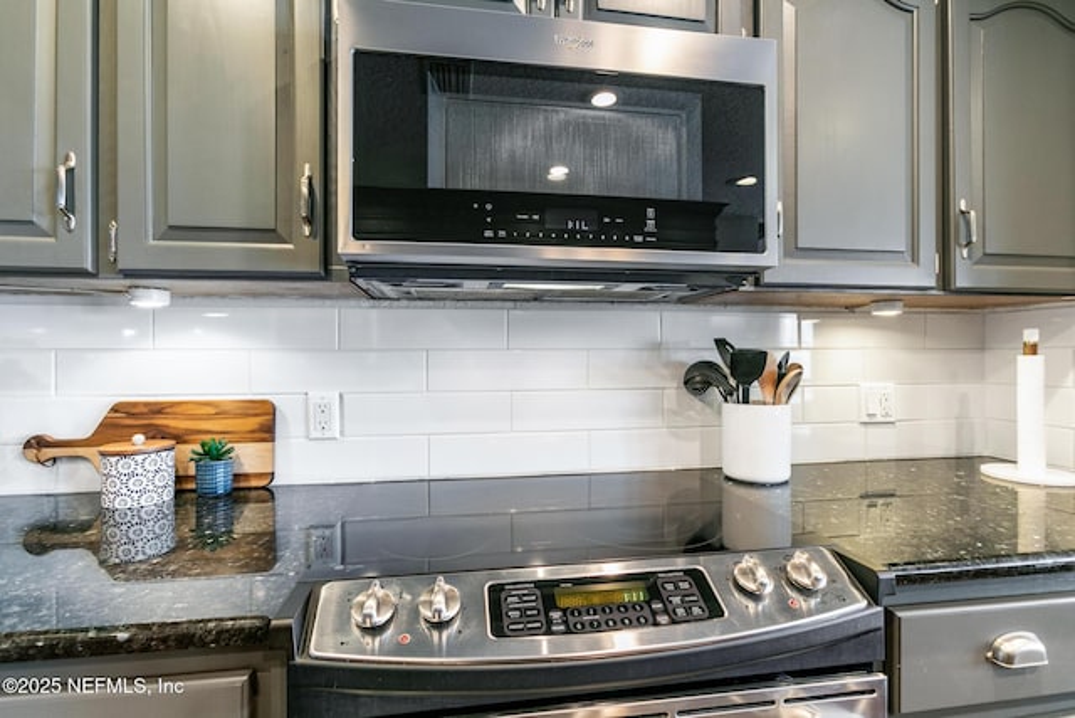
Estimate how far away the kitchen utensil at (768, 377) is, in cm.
134.0
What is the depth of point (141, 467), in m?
1.126
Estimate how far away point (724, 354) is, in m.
1.396
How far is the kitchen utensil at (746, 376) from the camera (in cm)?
130.1
